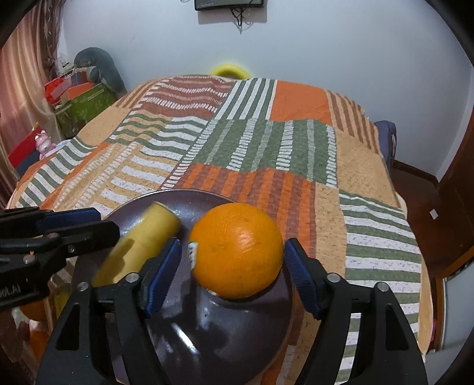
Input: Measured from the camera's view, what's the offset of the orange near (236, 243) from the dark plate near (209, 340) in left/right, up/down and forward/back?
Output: right 0.7 in / up 3.1 in / back 0.2 in
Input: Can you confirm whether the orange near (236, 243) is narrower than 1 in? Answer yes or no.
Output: no
